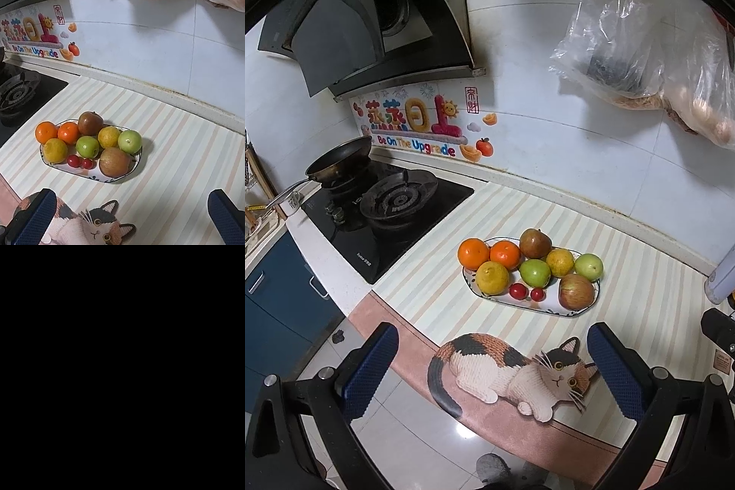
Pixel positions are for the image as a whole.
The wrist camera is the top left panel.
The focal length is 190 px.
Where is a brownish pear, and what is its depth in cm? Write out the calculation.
Location: (91, 123)
Edges: (77, 122), (103, 124)
Size in the image = sqrt((103 - 77)^2 + (124 - 122)^2) = 26 px
Real size ≈ 6.6 cm
Depth = focal length * real size / size in the image = 190 * 6.6 / 26 = 48.2 cm
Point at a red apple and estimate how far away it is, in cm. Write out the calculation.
Location: (115, 162)
Edges: (100, 156), (129, 170)
Size in the image = sqrt((129 - 100)^2 + (170 - 156)^2) = 32 px
Real size ≈ 6.8 cm
Depth = focal length * real size / size in the image = 190 * 6.8 / 32 = 40.4 cm
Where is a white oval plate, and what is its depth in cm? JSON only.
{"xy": [122, 178], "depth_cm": 43.8}
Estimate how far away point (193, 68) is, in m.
0.443
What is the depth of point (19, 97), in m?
0.643
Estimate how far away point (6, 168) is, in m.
0.480
